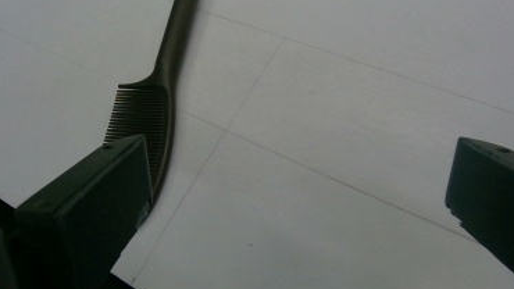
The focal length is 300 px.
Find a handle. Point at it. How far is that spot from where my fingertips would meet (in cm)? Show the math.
Where the fingertips would meet: pixel (292, 147), depth: about 11.2 cm
Handle: pixel (170, 57), depth: about 22.7 cm
Ahead = object depth - fingertip depth = 22.7 - 11.2 = 11.5 cm
Right of the fingertips: about -8.3 cm
Down from the fingertips: about -6.1 cm
Distance = sqrt(ahead^2 + right^2 + down^2) = sqrt(11.5^2 + (-8.3)^2 + (-6.1)^2) = 15.4 cm
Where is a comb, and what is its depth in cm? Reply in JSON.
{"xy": [143, 111], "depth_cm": 21.7}
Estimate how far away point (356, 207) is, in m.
0.182
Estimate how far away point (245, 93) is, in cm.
22.4
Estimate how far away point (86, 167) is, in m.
0.071
